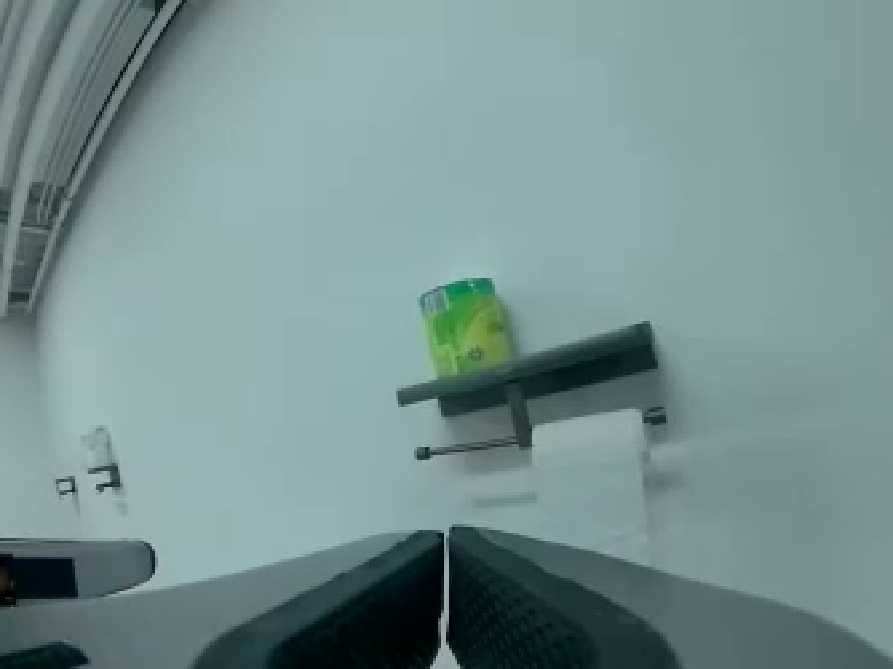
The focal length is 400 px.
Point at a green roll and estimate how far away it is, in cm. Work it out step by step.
Location: (463, 327)
Edge pixels: (453, 281), (476, 369)
Size in pixels = sqrt((476 - 453)^2 + (369 - 281)^2) = 91 px
Physical size ≈ 9.9 cm
Distance = focal length * physical size / size in pixels = 400 * 9.9 / 91 = 43.5 cm
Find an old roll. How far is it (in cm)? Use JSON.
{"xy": [594, 448], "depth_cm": 35.7}
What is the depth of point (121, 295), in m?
1.211
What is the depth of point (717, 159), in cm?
37.5
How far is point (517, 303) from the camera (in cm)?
49.4
